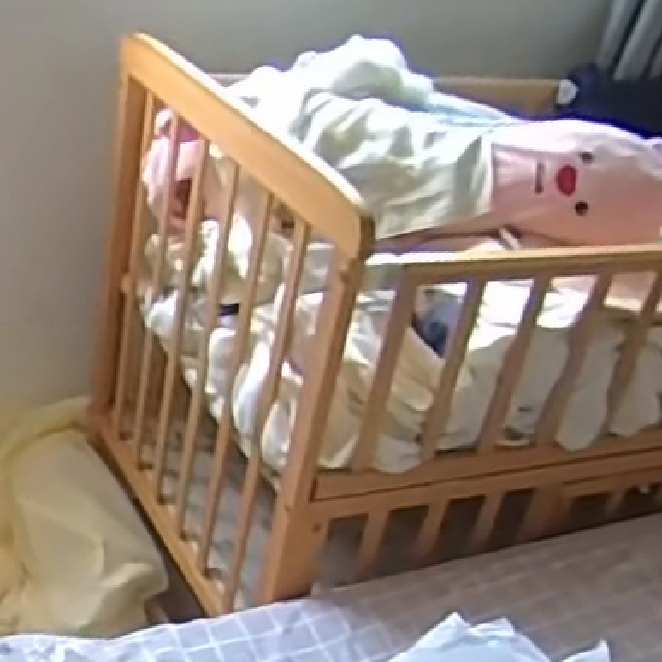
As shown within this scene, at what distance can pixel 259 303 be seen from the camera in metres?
1.296

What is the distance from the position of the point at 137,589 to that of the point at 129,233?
0.573m

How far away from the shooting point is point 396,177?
140.3 centimetres

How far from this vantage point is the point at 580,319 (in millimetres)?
1292

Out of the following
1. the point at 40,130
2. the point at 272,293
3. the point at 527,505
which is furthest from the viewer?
the point at 40,130

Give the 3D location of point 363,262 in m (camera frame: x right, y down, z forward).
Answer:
(0.030, -0.065, 1.080)

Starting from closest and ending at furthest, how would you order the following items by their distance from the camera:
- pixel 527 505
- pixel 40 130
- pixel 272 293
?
pixel 272 293
pixel 527 505
pixel 40 130

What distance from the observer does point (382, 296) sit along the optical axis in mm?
1290

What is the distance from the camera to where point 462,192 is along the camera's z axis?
1.407m

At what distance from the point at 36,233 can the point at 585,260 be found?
0.991 meters

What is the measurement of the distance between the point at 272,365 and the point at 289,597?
0.946 feet

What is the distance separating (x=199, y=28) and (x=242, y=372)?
26.03 inches

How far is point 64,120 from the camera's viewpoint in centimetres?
178.9

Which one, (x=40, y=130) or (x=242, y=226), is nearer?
(x=242, y=226)

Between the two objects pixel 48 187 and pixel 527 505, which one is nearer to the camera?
pixel 527 505

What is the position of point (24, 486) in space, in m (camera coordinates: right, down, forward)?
(-0.509, 0.257, 1.696)

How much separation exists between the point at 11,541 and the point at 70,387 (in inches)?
12.18

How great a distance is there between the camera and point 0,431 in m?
1.824

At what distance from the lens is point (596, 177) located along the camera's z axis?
140.8cm

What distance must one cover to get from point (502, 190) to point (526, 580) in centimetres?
49.1

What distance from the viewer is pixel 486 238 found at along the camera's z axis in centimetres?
140.1

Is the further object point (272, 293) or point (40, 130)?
point (40, 130)

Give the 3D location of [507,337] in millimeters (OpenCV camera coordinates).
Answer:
(200, 12, 1262)
